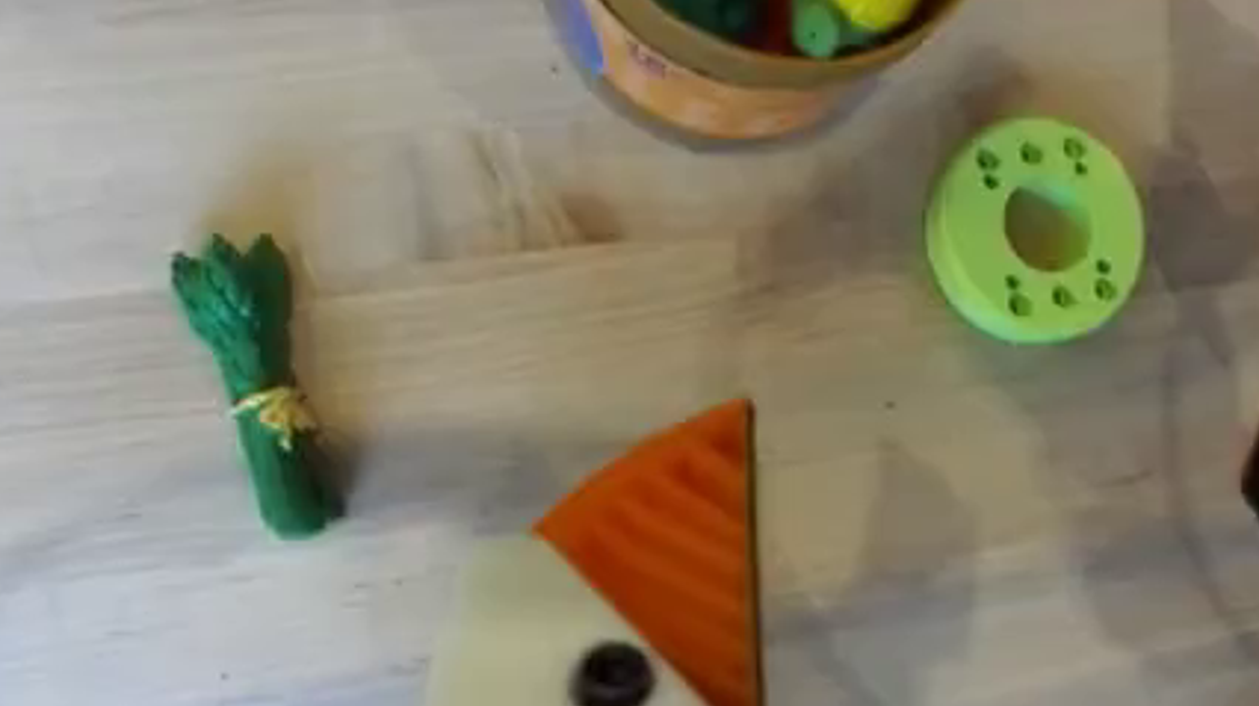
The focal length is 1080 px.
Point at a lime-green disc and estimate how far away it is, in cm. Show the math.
Pixel: (1035, 228)
Edge pixels: (1034, 119), (1034, 341)
Size in pixels = 341 − 119 = 222 px
Physical size ≈ 9.0 cm
Depth = focal length × physical size / size in pixels = 1080 × 9.0 / 222 = 43.8 cm
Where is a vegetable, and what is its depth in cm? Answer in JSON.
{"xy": [255, 420], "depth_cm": 35.1}
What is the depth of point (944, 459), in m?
0.431
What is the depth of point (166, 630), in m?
0.354
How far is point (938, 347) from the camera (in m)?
0.439
